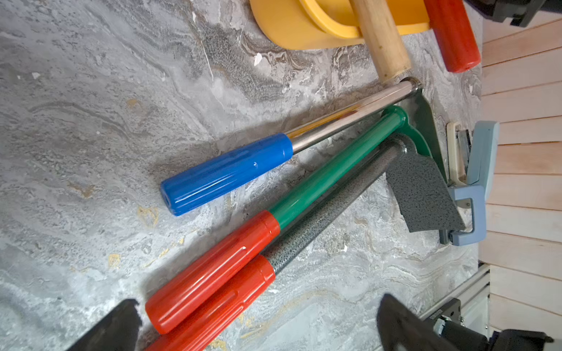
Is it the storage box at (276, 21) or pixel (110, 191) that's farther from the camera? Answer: the storage box at (276, 21)
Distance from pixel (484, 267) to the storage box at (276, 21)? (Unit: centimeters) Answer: about 74.8cm
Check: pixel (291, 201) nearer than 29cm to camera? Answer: yep
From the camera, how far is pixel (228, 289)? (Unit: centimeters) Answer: about 18.7cm
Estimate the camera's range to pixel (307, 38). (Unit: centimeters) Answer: about 19.5cm
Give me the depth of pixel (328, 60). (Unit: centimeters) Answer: about 27.7cm
